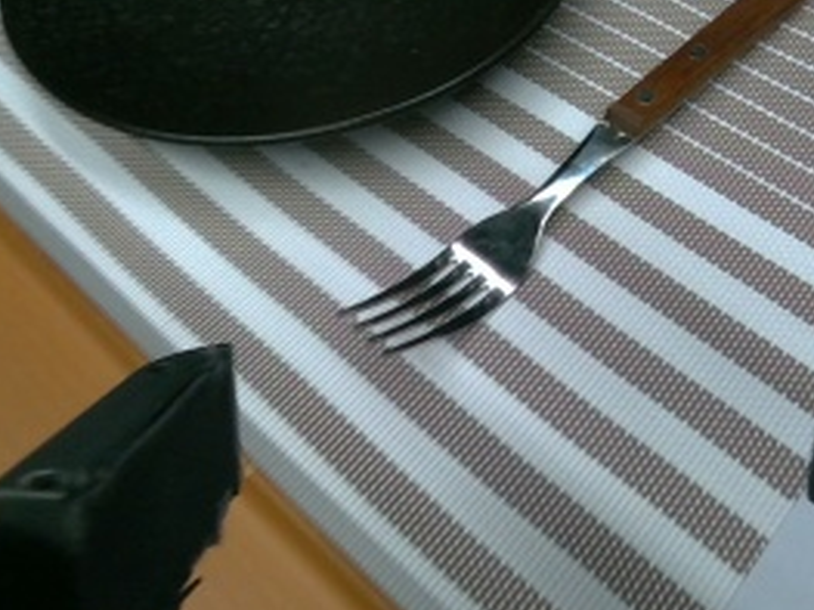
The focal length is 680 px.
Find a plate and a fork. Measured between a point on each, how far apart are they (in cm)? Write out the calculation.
Plate: pixel (199, 47), depth ≈ 23.1 cm
Fork: pixel (465, 283), depth ≈ 19.5 cm
Difference across the image ≈ 12.4 cm
Depth difference = 23.1 − 19.5 = 3.6 cm
Straight-line distance = √(difference across the image² + depth difference²) = √(12.4² + 3.6²) = 12.9 cm
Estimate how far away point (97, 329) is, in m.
0.189
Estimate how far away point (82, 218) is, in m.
0.214
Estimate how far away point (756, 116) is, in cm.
21.7
